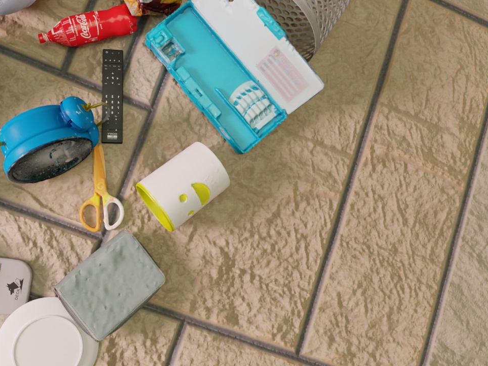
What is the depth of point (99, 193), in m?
0.659
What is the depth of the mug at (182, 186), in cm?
65.0
